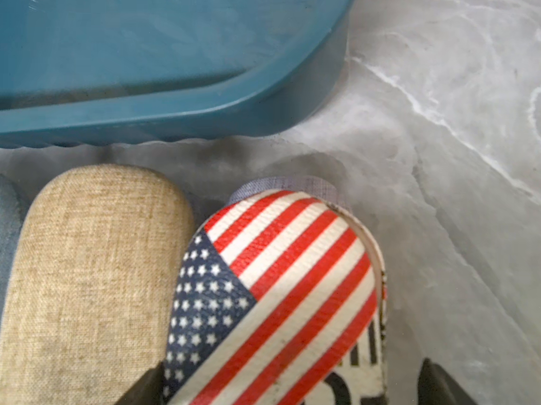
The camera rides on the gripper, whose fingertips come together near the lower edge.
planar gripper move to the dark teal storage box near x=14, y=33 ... left 189 millimetres / up 89 millimetres
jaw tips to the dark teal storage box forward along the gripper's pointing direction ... 181 millimetres
